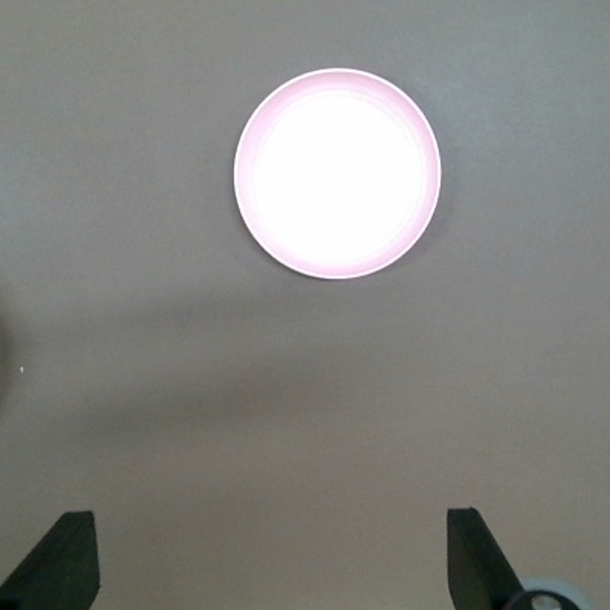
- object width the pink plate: 19.6 cm
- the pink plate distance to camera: 58.3 cm
